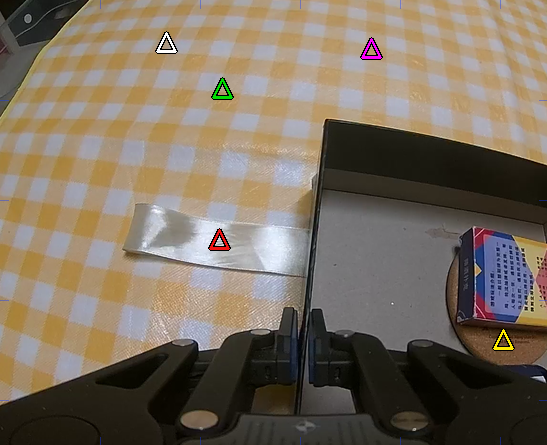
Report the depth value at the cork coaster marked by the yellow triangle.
I'd estimate 18.1cm.
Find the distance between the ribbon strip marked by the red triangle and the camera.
It's roughly 22.3cm from the lens.
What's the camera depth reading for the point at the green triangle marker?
Its depth is about 27.4cm.
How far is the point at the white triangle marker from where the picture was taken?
29.7cm.
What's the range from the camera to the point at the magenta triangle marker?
It's roughly 29.0cm from the lens.
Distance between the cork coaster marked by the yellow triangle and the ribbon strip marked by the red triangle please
Approximately 19.3cm.
